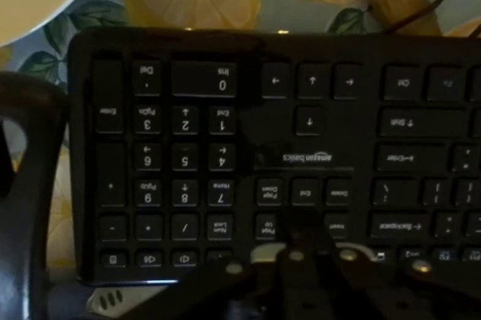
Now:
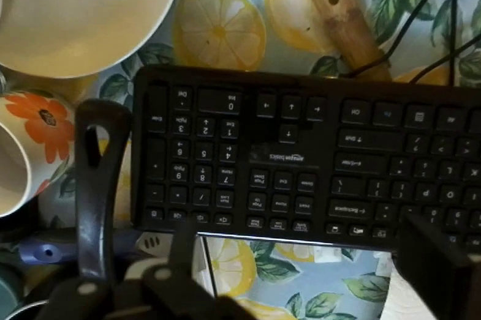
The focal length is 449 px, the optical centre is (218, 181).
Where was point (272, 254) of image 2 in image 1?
hidden
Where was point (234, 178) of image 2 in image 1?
[233, 195]
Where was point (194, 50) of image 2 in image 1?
[156, 8]
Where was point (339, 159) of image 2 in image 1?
[383, 154]
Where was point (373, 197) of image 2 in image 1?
[431, 206]
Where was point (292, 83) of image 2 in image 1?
[311, 45]
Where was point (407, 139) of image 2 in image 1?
[474, 119]
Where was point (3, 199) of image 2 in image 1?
out of view
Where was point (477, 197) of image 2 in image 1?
out of view
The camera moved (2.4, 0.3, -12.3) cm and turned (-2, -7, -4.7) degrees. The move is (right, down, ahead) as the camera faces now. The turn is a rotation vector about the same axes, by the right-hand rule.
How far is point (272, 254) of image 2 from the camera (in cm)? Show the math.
Match in image 1: hidden, so can't triangulate
Depth by eye ≈ 42.2 cm
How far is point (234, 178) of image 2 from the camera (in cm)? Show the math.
Match in image 1: (233, 195)
Lens distortion: small
Corrected for the turn = (233, 195) rotated by (2, 7, 4.7) degrees = (288, 183)
Disparity in x = 288 - 234 = 54 px
Pixels from centre = 288 - 218 = 70 px
Depth = (focal length * move right - pixels from centre * move ahead) / disparity = (449 * 2.4 - 70 * (-12.3)) / 54 = (1077.6 - (-861)) / 54 = 1938.6 / 54 = 35.9 cm
